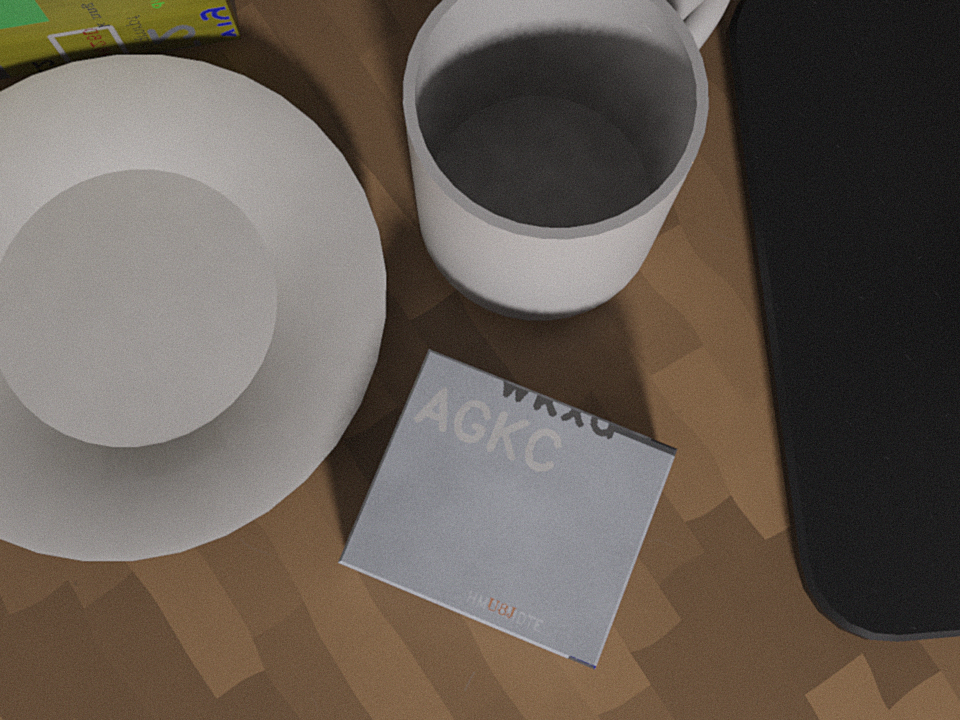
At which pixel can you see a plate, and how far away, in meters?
(172,305), 0.373 meters

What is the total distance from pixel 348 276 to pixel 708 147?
0.127 meters

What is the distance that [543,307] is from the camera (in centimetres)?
36.1

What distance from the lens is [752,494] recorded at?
36.6 centimetres

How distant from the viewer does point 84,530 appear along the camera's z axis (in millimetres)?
350

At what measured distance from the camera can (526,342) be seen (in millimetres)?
376

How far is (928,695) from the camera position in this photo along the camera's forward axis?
13.93 inches

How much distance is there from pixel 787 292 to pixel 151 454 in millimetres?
204

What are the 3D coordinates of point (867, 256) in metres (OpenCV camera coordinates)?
(0.122, -0.033, 0.372)

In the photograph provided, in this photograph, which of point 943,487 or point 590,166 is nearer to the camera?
point 943,487

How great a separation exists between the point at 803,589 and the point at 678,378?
2.94 inches

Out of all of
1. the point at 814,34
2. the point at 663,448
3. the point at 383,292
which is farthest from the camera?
the point at 814,34

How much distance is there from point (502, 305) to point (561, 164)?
5.4 cm

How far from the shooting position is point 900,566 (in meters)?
0.352

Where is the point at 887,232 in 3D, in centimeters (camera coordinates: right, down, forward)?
(12.9, -4.0, 37.4)

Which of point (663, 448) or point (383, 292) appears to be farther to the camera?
point (383, 292)

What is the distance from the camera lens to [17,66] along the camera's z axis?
386 mm

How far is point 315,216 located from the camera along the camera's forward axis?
372mm
